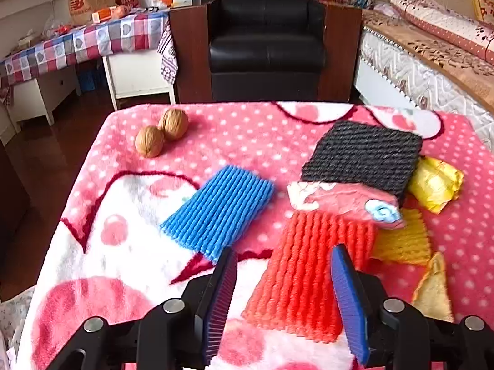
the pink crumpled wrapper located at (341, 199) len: 9 cm
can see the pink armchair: false
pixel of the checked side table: (78, 45)
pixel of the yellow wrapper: (437, 179)
